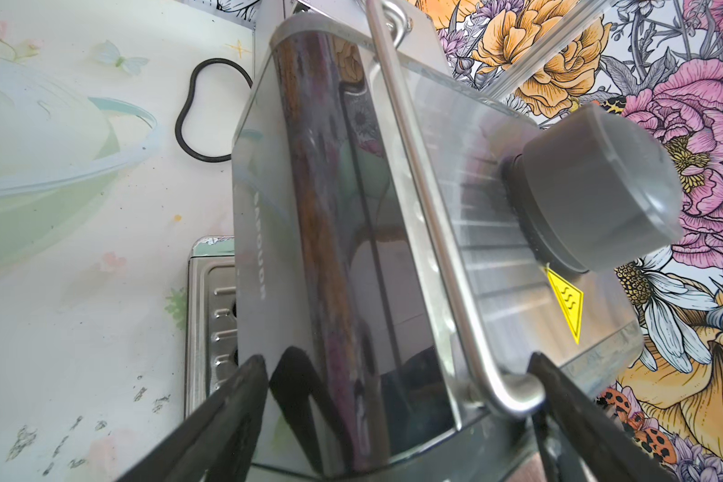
(1) How far past the fingertips, in the pointing direction, is the round knob?
a) 0.032m
b) 0.058m
Solution: b
(2) What left-right and up-down translation of the end effector aligns it with the round knob, leaving depth alone?
a) left: 0.082m, then up: 0.037m
b) left: 0.082m, then down: 0.037m
c) right: 0.082m, then down: 0.037m
d) right: 0.082m, then up: 0.037m
Solution: d
